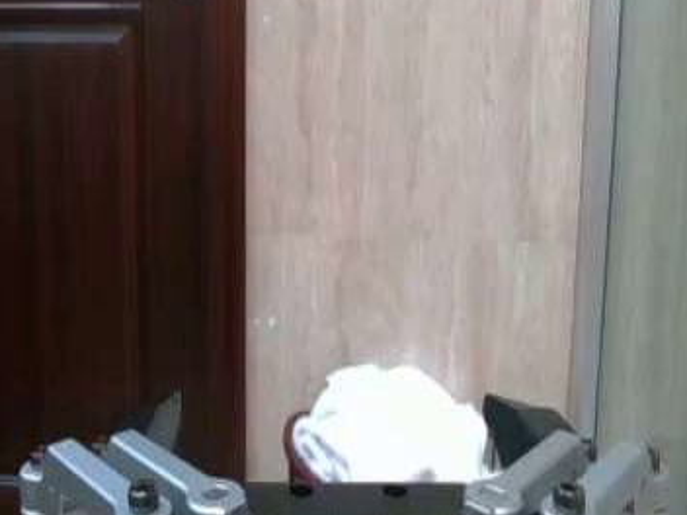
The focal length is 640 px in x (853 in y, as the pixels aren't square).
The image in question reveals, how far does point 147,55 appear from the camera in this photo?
1.03 metres

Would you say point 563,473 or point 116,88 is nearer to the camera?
point 563,473

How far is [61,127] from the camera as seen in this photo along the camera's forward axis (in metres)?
1.04

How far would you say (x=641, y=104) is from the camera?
829 millimetres

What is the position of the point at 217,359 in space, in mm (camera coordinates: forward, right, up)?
(975, -192, -117)

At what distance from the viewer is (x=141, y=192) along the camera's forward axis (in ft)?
3.49

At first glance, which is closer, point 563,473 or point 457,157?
point 563,473

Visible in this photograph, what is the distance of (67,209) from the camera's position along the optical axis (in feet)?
3.50

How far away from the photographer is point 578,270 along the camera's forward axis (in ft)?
3.15

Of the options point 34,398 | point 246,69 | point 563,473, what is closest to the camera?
point 563,473

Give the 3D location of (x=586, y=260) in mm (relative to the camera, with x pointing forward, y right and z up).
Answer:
(943, 351, -2)

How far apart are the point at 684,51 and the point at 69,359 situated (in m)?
1.00

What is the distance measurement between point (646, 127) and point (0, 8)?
0.99 meters

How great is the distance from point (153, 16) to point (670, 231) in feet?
2.58

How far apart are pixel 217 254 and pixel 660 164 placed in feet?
1.96

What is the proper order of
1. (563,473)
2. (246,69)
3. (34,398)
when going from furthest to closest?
(34,398), (246,69), (563,473)

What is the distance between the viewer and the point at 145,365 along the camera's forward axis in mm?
1111

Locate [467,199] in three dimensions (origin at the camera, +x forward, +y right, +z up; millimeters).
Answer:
(966, 186, 66)

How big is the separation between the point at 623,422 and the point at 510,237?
0.793 feet

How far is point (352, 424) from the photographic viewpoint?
2.705 ft

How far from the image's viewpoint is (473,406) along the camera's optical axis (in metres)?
1.00

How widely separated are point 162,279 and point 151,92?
241mm

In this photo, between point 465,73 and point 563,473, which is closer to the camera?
point 563,473
